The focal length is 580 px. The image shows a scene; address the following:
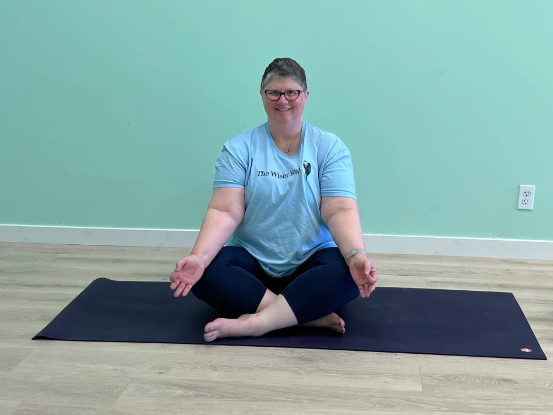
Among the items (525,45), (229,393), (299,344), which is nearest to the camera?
(229,393)

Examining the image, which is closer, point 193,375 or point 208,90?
point 193,375

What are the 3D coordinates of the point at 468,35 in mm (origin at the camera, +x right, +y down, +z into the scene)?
(823, -739, 2514)

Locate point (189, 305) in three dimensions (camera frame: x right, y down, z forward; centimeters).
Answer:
(-32, 36, 213)

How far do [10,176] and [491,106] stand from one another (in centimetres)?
230

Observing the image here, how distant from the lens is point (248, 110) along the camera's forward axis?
8.83 feet

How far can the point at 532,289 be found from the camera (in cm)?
230

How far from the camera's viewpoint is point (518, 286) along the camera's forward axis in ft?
7.68

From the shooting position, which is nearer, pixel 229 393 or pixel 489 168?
pixel 229 393

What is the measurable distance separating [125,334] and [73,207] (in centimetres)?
119

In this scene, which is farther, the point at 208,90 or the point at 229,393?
the point at 208,90

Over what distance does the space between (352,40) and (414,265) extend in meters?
1.03

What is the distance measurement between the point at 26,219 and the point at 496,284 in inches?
87.4

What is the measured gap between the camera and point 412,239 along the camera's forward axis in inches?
108

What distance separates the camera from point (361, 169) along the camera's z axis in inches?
106

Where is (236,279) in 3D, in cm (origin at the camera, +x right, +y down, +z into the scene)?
(-13, 23, 188)

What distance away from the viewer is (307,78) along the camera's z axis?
263 centimetres

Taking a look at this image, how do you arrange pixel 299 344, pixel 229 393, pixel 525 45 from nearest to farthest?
pixel 229 393
pixel 299 344
pixel 525 45

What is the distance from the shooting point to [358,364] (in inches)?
67.0

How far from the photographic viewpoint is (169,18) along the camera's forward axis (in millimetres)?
2625

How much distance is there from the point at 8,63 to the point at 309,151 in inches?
64.6

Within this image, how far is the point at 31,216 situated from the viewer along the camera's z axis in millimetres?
2901

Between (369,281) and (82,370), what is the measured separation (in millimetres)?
868
